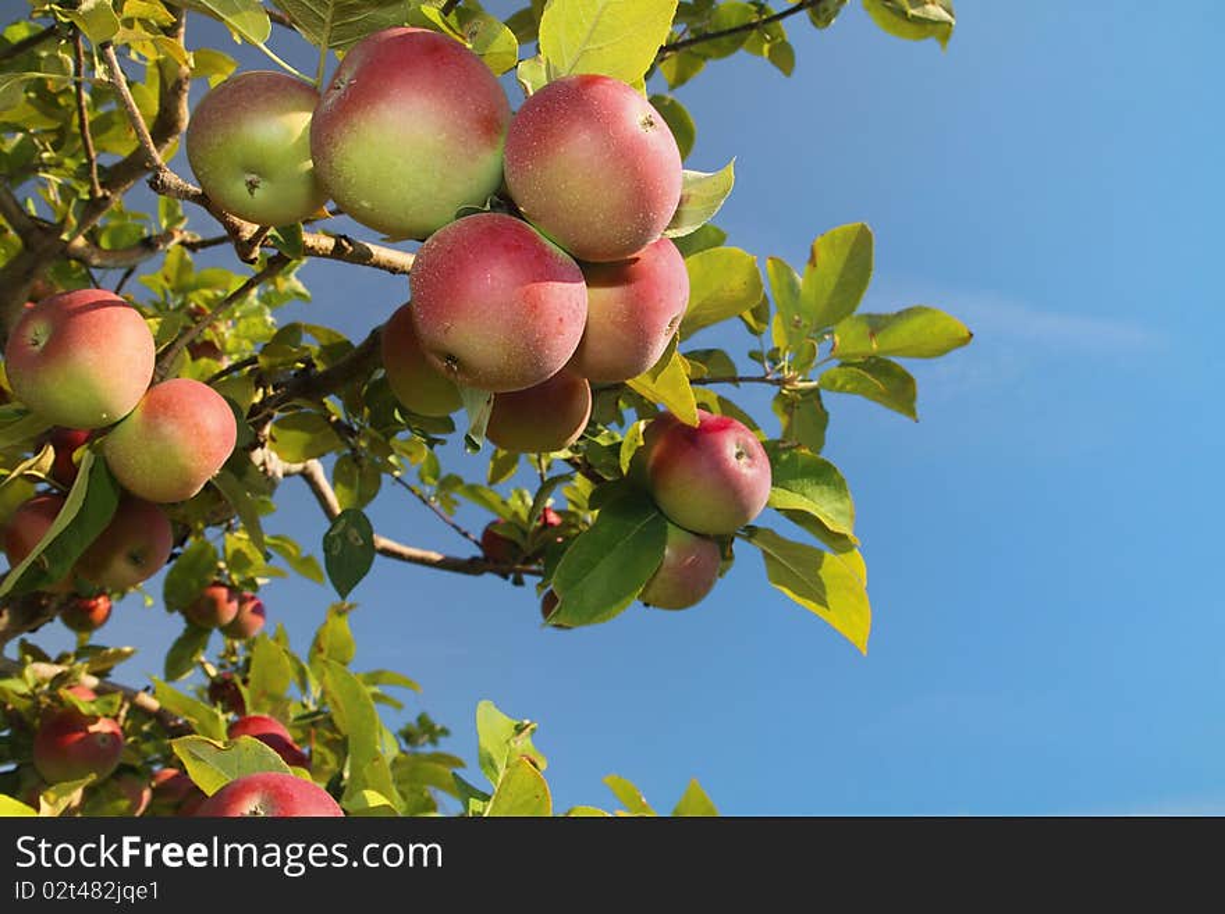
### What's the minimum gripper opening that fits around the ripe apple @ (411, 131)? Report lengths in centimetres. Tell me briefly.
Close to 6.9 cm.

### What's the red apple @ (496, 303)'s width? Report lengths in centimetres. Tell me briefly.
Best guess: 6.1 cm.

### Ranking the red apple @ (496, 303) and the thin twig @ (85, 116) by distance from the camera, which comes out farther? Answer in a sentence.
It's the thin twig.

